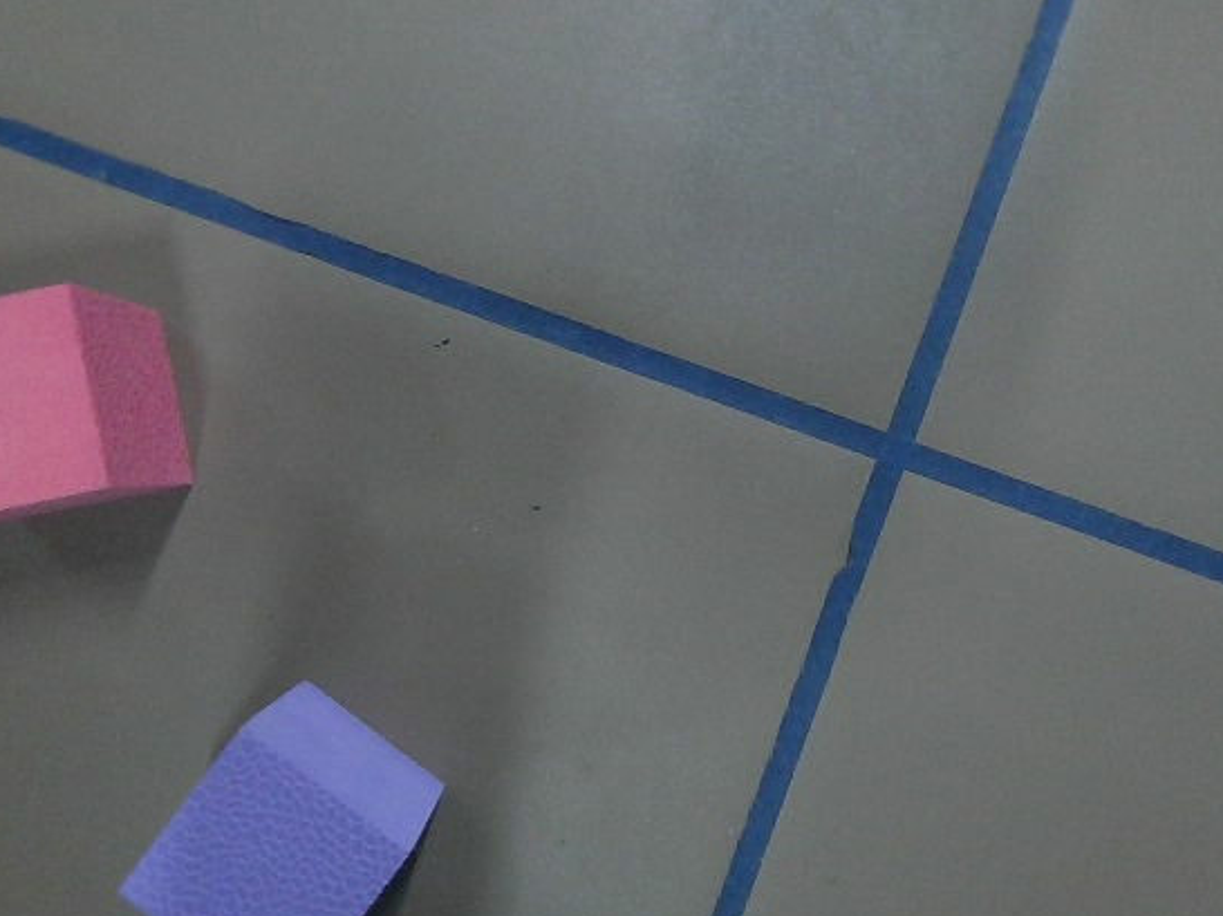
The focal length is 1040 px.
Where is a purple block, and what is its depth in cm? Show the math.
Location: (310, 809)
Endpoints: (203, 780), (370, 905)
Size in the image = sqrt((370 - 203)^2 + (905 - 780)^2) = 209 px
Physical size ≈ 5.9 cm
Depth = focal length * physical size / size in the image = 1040 * 5.9 / 209 = 29.4 cm
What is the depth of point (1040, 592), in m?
0.351
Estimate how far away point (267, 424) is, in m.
0.351
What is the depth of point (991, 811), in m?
0.350
